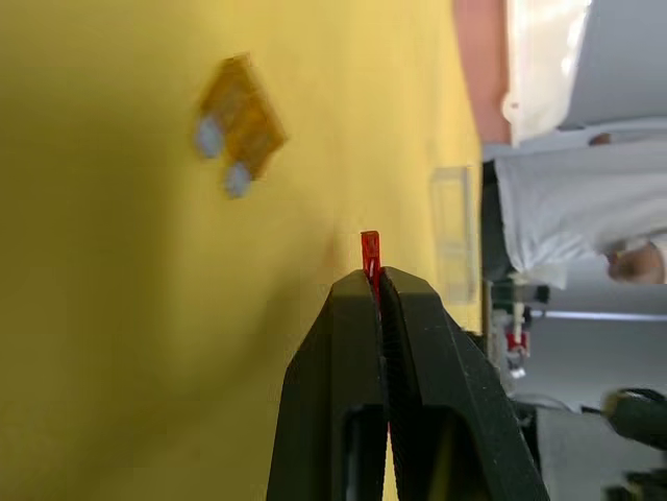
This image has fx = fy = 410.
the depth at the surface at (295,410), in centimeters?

6.1

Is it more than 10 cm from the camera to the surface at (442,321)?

No.

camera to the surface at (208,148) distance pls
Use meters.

0.069

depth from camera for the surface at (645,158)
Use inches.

35.2

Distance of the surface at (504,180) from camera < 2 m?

Yes.

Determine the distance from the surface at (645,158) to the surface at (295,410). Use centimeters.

111.6

